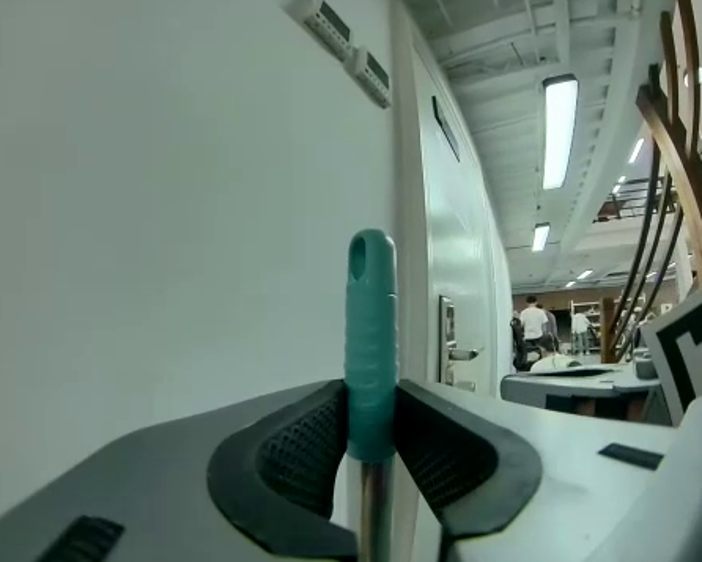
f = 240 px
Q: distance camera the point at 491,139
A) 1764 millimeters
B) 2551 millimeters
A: A
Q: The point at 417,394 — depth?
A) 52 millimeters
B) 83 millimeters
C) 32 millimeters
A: B
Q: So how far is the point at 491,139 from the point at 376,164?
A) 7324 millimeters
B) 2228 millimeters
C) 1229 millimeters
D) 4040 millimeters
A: B
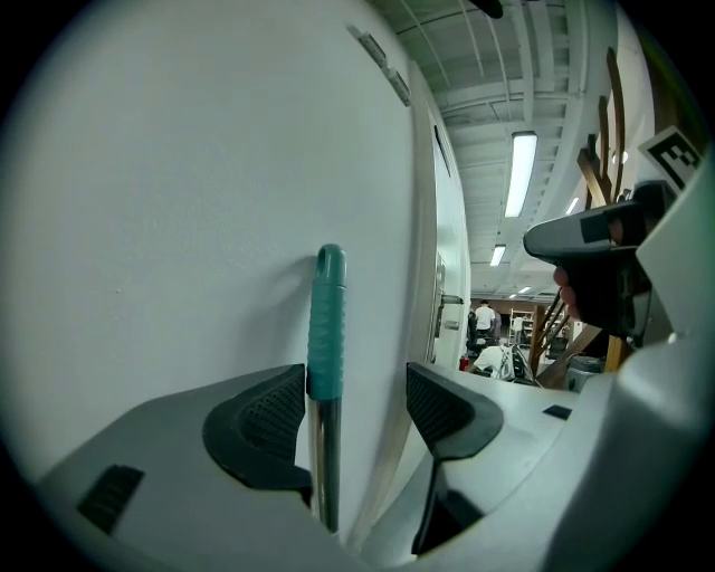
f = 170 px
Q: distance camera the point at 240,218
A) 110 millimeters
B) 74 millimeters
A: B
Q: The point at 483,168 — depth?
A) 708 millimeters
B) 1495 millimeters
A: B
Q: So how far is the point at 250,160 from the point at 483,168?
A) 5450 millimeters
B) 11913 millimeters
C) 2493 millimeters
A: C
